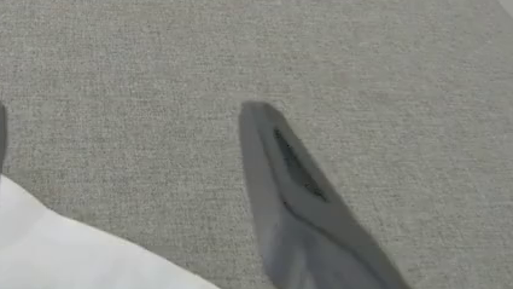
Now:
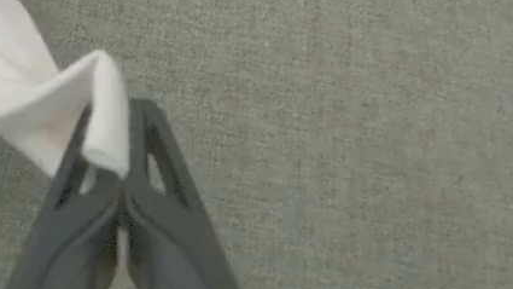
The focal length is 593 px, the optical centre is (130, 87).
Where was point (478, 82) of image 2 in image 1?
[481, 227]
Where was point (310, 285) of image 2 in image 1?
out of view
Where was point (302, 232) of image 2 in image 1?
out of view
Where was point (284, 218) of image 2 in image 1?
out of view
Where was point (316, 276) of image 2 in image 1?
out of view
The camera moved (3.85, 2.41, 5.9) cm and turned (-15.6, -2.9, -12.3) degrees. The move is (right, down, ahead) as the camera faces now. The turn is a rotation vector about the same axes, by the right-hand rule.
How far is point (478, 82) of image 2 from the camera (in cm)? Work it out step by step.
Match in image 1: (481, 227)
Lens distortion: small
With the camera's turn undone = (481, 227) rotated by (15.6, 2.9, 12.3) degrees = (486, 139)
Parallax in y = 139 - 82 = 57 px
Pixels from centre = 139 - 87 = 52 px
Depth = (focal length · move down - pixels from centre · move ahead) / parallax = (593 · 2.41 - 52 · 5.9) / 57 = (1429.13 - 306.8) / 57 = 1122.33 / 57 = 19.7 cm
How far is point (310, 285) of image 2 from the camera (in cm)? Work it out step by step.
Match in image 1: out of view, so can't triangulate
Depth by eye ≈ 15.4 cm
